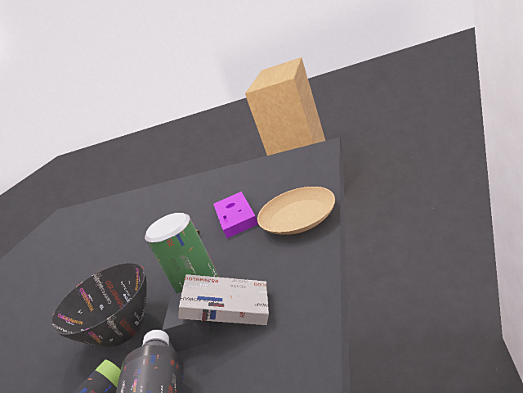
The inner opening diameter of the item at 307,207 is 5.2 inches.
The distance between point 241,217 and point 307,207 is 4.7 inches.
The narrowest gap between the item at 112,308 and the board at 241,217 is 6.4 inches.
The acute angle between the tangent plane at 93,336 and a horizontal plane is 66 deg.
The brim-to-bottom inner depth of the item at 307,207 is 0.7 inches.
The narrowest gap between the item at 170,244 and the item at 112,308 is 0.9 inches.
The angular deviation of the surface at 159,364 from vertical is 48 deg.
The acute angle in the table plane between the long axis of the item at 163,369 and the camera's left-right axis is 81 deg.
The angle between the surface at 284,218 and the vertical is 90 deg.
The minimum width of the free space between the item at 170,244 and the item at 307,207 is 4.1 inches.
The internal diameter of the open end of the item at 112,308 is 5.2 inches.
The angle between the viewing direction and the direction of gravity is 64 deg.
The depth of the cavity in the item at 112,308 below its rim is 2.6 inches.
